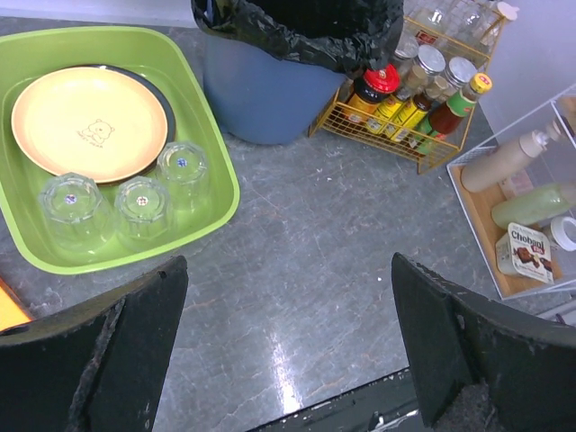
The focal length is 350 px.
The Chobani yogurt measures 108 mm across.
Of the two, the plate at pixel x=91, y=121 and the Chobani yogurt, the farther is the Chobani yogurt.
